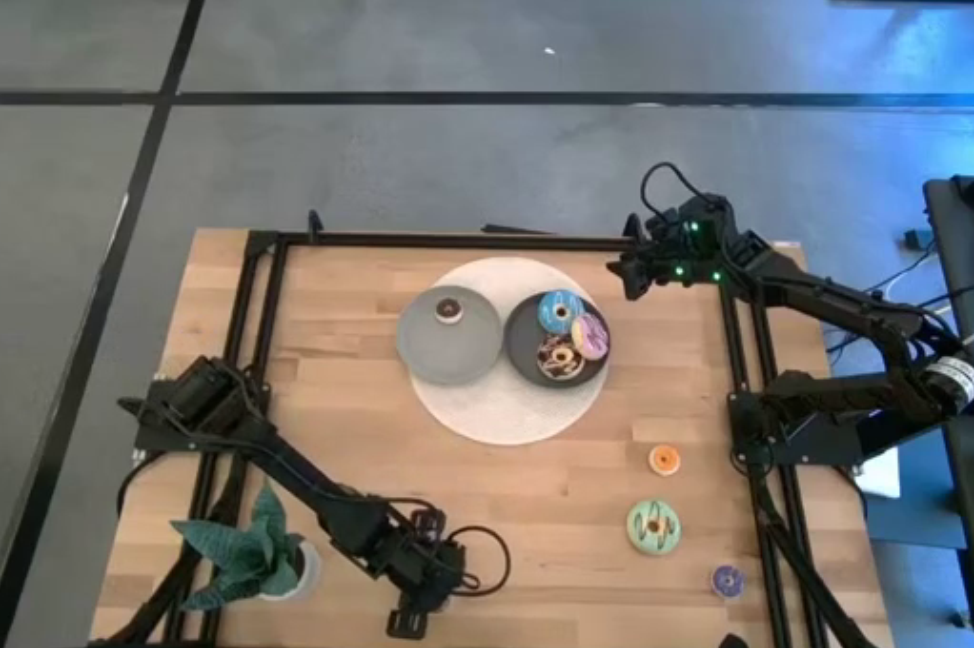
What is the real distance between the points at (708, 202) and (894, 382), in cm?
32.6
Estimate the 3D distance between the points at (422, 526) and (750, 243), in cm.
62.8
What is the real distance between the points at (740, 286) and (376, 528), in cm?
57.5
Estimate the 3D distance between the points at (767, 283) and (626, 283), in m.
0.20
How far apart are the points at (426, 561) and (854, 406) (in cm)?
59.9
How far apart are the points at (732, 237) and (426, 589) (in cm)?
61.9
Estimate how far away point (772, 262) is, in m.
0.81
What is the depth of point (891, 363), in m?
0.70
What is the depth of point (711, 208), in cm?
83.4
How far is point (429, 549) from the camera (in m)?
0.85
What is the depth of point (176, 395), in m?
0.67
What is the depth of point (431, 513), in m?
0.92
